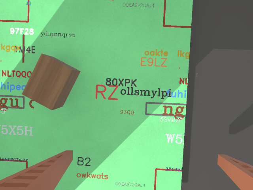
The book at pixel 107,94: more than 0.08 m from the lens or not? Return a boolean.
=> true
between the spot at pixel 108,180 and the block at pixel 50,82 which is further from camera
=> the spot at pixel 108,180
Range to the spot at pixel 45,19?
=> 0.134 m
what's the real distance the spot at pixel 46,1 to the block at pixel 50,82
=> 0.056 m
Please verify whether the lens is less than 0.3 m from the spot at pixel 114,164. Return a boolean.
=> true
